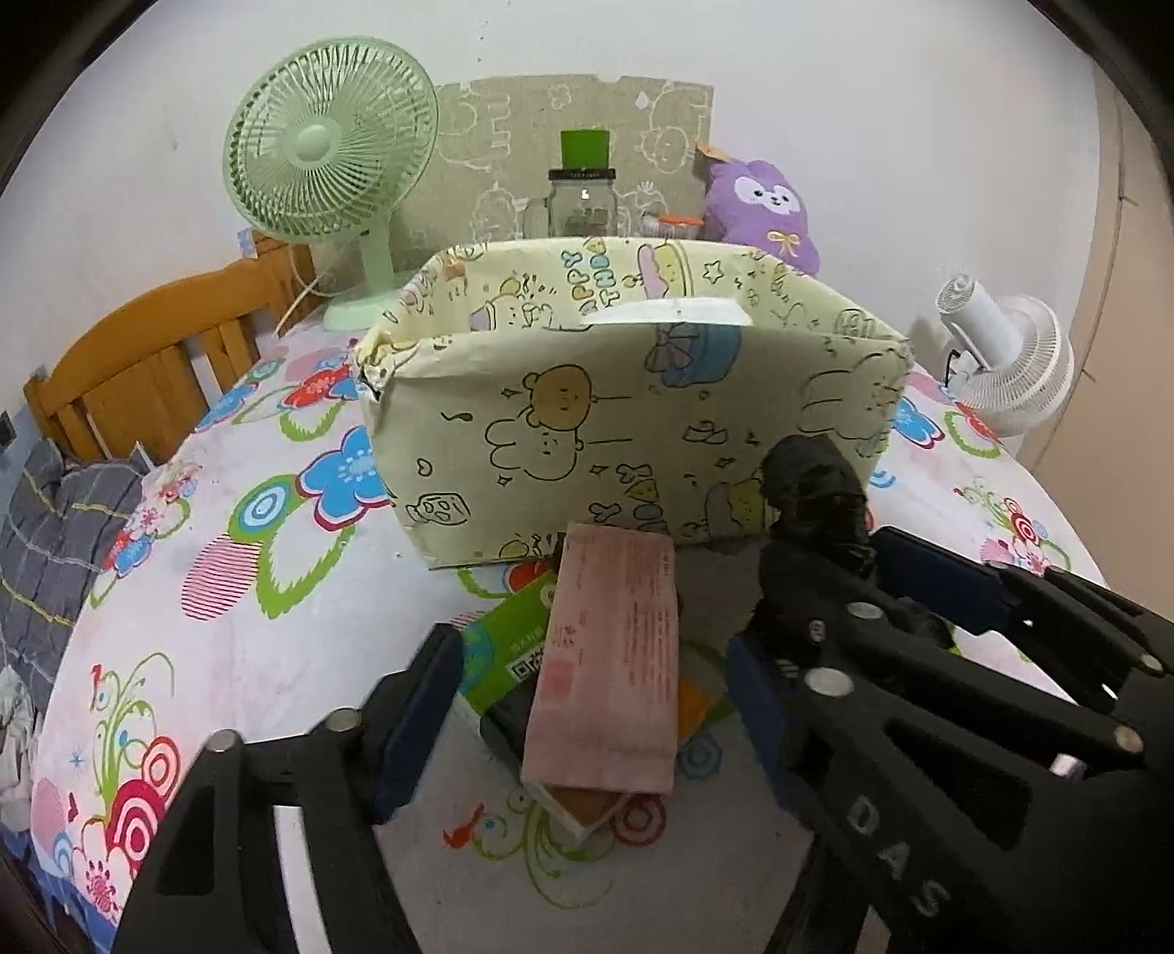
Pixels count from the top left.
<question>Suppose the green packet at (x=507, y=646) and the purple plush at (x=764, y=210) swapped spots. In the image, which side of the purple plush at (x=764, y=210) would the green packet at (x=507, y=646) then be on: left or right?</question>
<answer>Right</answer>
<question>Cutting the photo along a vertical line between the black roll at (x=811, y=492) and the pink packet at (x=610, y=654), which half, right or left, would the pink packet at (x=610, y=654) end up in?</question>
<answer>Left</answer>
<question>If a ripple spread out evenly in all directions from the camera, which object would it pass second, the green packet at (x=507, y=646) or the purple plush at (x=764, y=210)?</question>
<answer>The purple plush</answer>
<question>Tracing a straight line with your finger from the black roll at (x=811, y=492) toward the green packet at (x=507, y=646), do you move left or right?</question>
<answer>Left</answer>
